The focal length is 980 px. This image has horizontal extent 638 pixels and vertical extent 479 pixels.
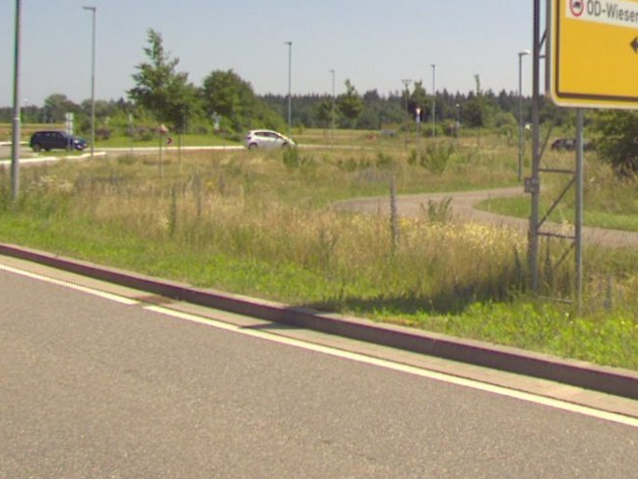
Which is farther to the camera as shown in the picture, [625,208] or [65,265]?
[625,208]

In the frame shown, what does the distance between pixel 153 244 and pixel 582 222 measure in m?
9.21

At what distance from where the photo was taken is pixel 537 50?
27.9 feet

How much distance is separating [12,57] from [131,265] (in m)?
7.63

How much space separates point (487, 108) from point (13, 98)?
184 ft

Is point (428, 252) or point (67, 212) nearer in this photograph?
point (428, 252)

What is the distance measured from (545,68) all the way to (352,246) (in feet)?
14.0

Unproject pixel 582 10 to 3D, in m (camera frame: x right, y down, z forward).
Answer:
(2.25, -1.89, 8.06)

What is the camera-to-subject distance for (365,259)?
11169 millimetres

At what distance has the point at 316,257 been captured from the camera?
1089 centimetres

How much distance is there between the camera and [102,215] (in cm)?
1830

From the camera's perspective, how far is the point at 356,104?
71.8m

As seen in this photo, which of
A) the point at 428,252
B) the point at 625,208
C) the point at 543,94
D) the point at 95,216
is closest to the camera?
the point at 543,94

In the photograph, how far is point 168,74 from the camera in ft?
124

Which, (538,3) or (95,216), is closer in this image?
(538,3)

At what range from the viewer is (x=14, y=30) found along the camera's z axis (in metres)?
17.6

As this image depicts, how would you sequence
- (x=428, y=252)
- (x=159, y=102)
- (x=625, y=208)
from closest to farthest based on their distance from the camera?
(x=428, y=252)
(x=625, y=208)
(x=159, y=102)

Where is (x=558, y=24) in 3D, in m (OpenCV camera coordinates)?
(2.01, -1.74, 7.94)

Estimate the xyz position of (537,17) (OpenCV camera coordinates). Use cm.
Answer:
(195, -192, 850)

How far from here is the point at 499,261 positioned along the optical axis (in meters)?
10.5

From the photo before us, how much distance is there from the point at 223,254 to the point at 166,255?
67cm

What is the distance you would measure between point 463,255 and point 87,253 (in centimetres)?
469

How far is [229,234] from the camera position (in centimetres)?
1406
